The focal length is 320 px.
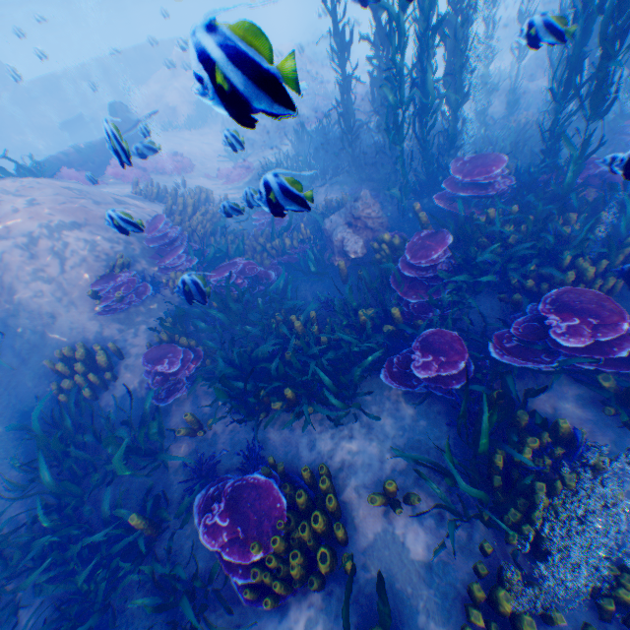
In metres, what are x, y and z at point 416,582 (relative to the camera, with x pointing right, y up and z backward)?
(1.19, -3.12, -3.68)

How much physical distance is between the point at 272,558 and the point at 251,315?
190 inches

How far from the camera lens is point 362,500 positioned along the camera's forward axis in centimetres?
441

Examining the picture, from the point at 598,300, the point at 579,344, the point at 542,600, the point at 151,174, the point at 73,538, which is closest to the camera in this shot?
the point at 542,600

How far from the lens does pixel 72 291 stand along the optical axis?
7.09 metres

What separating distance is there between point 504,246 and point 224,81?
582cm

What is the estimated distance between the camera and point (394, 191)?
7992mm

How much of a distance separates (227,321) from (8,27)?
59659 mm

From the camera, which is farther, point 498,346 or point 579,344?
point 498,346

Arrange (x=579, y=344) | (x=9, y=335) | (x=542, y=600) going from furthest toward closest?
1. (x=9, y=335)
2. (x=579, y=344)
3. (x=542, y=600)

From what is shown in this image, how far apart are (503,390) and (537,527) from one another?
5.25ft

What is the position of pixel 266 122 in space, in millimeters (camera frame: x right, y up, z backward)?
(-2963, 11703, -19156)

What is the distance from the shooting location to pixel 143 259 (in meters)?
8.06

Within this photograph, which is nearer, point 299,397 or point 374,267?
point 299,397

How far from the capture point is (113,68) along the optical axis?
25891mm

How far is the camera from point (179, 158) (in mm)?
15938

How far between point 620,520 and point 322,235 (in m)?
8.46

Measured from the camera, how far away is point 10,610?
13.0 feet

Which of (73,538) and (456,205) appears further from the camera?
(456,205)

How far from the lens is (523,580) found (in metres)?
3.50

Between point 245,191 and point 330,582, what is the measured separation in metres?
6.28

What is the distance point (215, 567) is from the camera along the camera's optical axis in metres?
4.04

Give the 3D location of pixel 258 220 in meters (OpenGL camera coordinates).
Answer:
(-1.80, 2.99, -10.02)
